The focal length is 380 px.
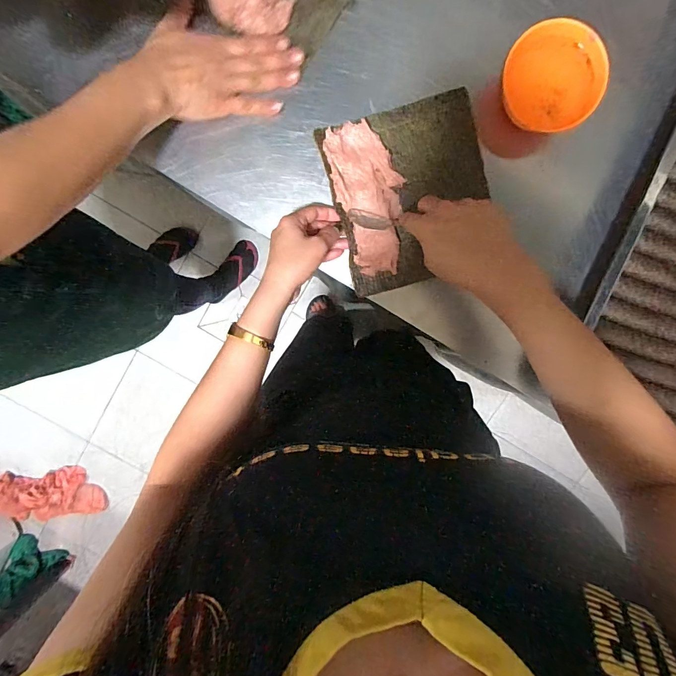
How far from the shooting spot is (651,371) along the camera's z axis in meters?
0.465

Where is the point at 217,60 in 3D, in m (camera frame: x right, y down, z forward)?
(-0.130, -0.298, 0.410)

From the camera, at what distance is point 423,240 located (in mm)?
365

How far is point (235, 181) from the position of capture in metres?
0.460

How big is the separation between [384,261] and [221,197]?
213 mm

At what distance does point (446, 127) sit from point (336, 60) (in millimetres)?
149

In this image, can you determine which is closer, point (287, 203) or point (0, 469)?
point (287, 203)

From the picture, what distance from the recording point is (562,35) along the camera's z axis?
0.392 metres

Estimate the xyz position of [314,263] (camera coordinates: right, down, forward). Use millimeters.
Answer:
(-24, -79, 402)

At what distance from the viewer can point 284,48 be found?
427 mm

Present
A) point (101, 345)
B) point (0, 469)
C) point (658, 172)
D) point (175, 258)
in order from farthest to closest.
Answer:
1. point (0, 469)
2. point (175, 258)
3. point (101, 345)
4. point (658, 172)

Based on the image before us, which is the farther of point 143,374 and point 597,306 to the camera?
point 143,374

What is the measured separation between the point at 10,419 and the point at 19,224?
1.371m

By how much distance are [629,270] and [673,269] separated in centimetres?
5.6

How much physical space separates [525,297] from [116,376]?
137.3cm

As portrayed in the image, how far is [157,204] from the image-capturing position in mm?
1307

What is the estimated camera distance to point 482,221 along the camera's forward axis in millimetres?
333

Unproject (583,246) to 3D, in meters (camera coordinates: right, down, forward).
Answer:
(0.307, -0.114, 0.475)

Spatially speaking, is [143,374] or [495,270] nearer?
[495,270]

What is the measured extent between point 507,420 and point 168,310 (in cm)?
110.9

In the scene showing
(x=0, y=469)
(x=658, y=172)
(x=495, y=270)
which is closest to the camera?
(x=495, y=270)

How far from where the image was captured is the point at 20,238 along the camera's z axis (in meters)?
0.331

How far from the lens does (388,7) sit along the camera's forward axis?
1.434ft
